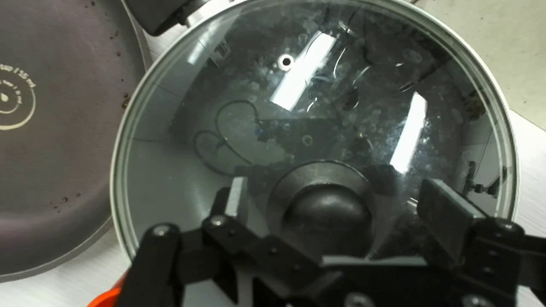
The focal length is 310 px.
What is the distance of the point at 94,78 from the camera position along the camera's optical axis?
291mm

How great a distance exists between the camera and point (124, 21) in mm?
277

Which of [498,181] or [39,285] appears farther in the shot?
[39,285]

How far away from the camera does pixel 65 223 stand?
0.296 meters

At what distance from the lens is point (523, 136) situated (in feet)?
0.997

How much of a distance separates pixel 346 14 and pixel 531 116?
4.497 ft

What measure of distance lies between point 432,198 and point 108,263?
0.311 metres

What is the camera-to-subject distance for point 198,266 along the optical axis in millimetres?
112

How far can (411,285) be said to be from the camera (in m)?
0.089

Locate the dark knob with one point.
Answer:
[328,213]

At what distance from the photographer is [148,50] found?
25.3 cm

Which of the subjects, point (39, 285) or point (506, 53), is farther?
point (506, 53)

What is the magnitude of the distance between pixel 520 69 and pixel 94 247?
4.747 feet

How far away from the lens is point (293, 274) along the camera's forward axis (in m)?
0.083

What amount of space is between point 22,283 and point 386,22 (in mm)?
412

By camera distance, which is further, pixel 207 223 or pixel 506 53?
pixel 506 53

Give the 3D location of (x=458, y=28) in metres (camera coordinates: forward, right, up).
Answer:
(1.147, 0.677, 0.463)

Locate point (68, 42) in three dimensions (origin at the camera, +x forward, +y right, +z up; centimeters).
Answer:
(28.8, -18.8, 10.3)
